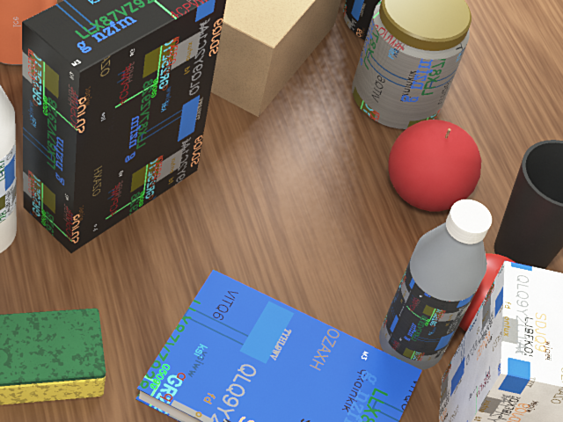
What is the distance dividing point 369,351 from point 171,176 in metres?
0.229

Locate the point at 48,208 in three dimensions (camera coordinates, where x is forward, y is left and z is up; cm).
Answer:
(95.8, 18.7, 0.2)

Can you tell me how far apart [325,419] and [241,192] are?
0.237 metres

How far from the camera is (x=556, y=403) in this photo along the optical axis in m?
0.790

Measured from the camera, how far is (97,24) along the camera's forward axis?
839 millimetres

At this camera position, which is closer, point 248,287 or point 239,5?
point 248,287

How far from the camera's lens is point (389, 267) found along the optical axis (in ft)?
3.341

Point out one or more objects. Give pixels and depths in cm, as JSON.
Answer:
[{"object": "jar", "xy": [410, 59], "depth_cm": 104.5}, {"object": "box", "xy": [113, 107], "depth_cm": 87.1}]

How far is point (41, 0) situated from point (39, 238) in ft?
0.709

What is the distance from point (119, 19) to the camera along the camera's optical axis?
845 millimetres

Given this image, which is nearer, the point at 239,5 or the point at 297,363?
the point at 297,363

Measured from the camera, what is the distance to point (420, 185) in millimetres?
1017

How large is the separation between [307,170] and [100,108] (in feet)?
0.866

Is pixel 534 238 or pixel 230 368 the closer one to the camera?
pixel 230 368

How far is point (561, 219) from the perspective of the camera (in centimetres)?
96.0

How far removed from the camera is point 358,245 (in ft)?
3.371

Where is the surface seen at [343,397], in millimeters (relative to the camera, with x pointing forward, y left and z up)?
(912, -48, -143)

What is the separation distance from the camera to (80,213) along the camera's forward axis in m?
0.939
